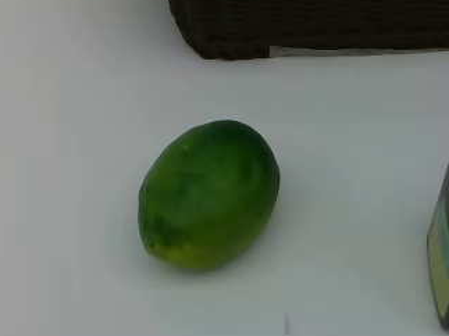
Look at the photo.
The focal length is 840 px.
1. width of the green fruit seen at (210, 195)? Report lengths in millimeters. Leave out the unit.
63
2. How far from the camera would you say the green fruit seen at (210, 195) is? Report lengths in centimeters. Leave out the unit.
39.2
